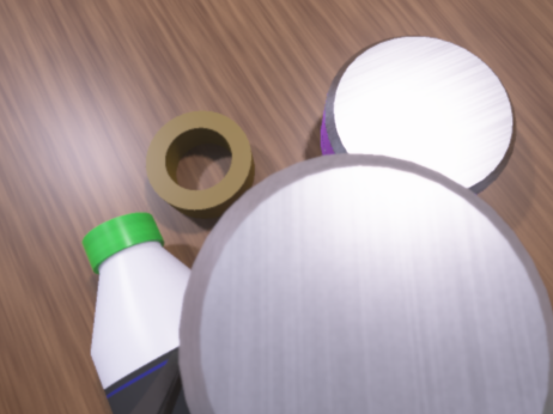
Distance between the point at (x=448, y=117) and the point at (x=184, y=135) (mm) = 123 millimeters
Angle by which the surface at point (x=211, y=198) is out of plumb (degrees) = 90°
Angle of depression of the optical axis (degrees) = 75°
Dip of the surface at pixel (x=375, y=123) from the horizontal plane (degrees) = 0°
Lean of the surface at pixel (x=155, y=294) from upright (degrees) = 56°
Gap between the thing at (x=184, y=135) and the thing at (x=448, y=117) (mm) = 35 millimeters
